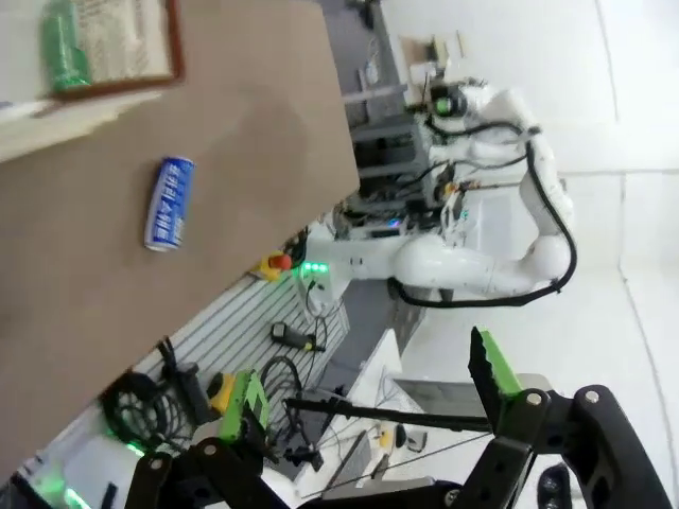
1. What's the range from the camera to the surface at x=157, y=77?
29.0 cm
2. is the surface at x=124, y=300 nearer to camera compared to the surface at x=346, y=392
yes
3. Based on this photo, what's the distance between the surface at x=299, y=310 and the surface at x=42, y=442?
81.5 cm
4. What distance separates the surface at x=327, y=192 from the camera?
98.9 cm
